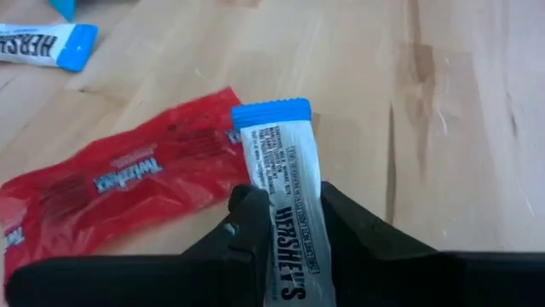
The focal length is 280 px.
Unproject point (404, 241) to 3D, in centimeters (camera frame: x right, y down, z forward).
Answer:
(3.1, 2.1, 6.4)

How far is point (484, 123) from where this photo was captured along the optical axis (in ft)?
0.382

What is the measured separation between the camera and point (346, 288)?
0.240 feet

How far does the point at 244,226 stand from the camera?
0.227 feet

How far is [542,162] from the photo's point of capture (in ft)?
0.351

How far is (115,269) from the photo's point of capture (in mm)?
34

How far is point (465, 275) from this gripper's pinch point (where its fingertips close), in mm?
75

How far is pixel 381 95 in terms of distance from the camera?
0.415 ft

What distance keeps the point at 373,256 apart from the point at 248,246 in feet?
0.088

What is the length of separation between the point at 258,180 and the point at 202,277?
0.208 ft

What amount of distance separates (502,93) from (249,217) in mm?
128

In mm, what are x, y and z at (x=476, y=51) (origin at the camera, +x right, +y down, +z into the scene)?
(101, -49, 135)

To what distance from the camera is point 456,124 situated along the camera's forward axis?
0.383 feet

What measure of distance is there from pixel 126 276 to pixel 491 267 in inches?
1.81

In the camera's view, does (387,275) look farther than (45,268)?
Yes

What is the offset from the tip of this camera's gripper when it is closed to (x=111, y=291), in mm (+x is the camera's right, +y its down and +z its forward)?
(-31, -1, -74)

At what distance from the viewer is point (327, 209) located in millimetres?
87

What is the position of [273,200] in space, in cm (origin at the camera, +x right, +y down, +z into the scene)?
(0.1, 1.6, 9.4)

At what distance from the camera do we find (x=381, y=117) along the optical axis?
121 millimetres

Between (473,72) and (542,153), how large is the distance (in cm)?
4.5
